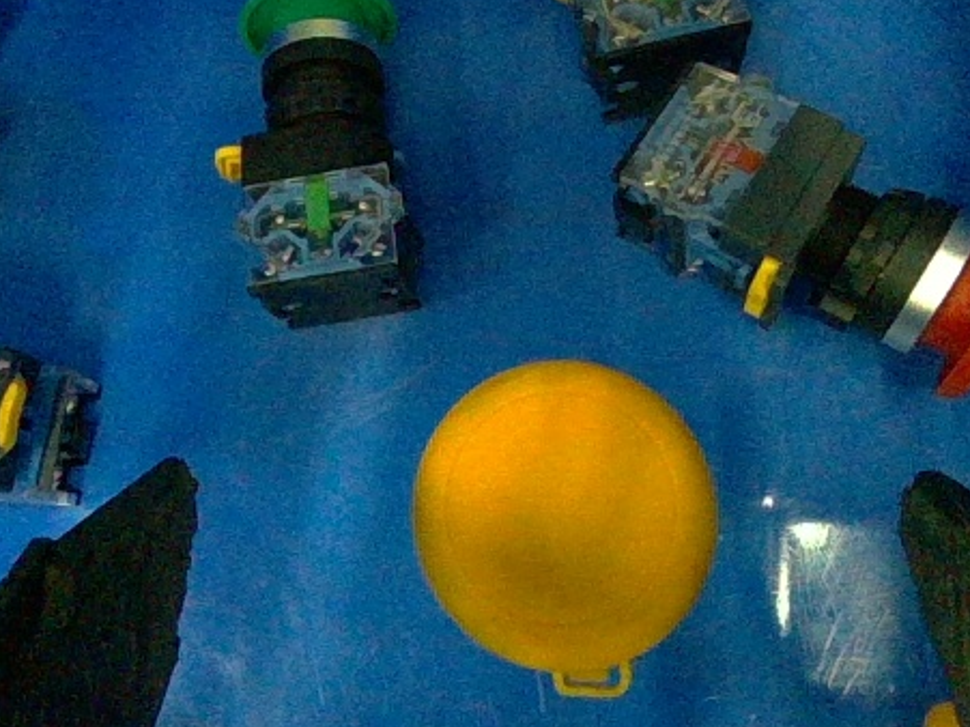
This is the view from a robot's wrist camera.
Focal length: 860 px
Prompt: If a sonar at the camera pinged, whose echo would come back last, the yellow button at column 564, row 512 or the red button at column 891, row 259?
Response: the red button

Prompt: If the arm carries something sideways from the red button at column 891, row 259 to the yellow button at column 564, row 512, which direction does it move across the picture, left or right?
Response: left

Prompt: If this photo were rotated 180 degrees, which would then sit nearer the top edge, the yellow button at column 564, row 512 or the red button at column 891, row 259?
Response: the yellow button

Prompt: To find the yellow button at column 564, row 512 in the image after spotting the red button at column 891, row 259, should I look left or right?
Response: left

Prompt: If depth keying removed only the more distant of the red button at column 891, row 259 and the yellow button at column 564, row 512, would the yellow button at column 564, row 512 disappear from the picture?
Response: no

